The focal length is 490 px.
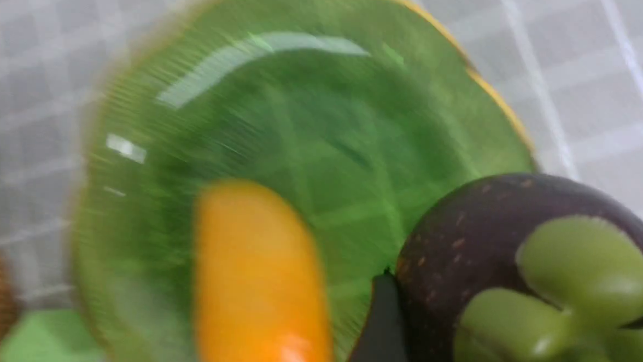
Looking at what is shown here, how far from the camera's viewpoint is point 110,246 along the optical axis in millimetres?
280

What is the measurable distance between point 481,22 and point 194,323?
233 millimetres

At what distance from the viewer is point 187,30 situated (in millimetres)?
266

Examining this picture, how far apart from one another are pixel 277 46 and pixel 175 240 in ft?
0.417

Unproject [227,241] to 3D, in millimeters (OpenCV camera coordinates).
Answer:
(-49, 32, 257)

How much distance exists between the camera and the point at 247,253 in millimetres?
252

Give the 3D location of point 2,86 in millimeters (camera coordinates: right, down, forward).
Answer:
(-217, -64, 347)

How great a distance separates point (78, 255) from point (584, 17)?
0.297 m

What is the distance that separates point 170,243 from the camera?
0.294m

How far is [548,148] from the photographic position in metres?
0.256

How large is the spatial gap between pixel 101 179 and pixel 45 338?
3.76 inches

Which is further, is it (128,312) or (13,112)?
(13,112)

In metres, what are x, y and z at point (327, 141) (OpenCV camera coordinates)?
(0.003, -0.022, 0.283)

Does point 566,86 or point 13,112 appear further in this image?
point 13,112

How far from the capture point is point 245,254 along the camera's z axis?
252 mm

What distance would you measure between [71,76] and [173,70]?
3.88 inches

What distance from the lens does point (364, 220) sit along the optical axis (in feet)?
0.897

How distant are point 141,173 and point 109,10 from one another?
0.119 metres

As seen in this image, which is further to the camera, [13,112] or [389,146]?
[13,112]

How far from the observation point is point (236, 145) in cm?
29.4

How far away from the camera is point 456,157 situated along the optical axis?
26.4 centimetres
